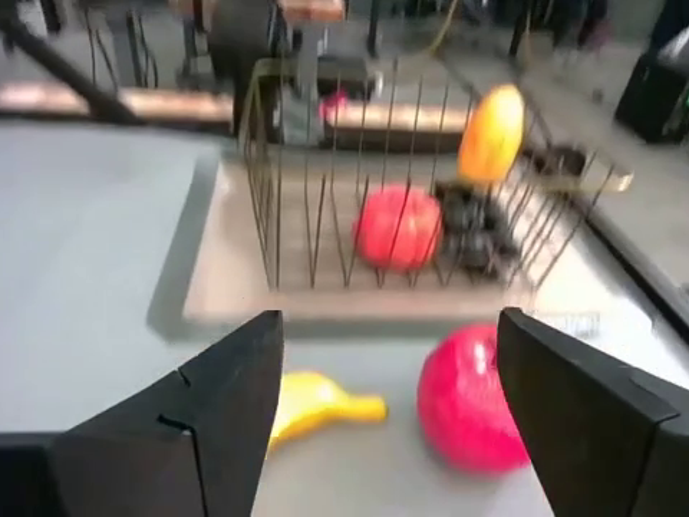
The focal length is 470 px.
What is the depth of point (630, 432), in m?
0.06
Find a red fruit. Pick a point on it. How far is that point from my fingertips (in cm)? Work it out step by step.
Where the fingertips would meet: pixel (401, 333), depth ~ 10.9 cm
Red fruit: pixel (465, 417), depth ~ 24.6 cm
Forward = object depth - fingertip depth = 24.6 - 10.9 = 13.7 cm
Right of the fingertips ~ 4.7 cm
Down from the fingertips ~ 6.8 cm
Straight-line distance = sqrt(forward**2 + right**2 + down**2) = sqrt(13.7**2 + 4.7**2 + 6.8**2) = 16.0 cm
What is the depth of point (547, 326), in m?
0.09
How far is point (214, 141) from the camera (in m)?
0.56
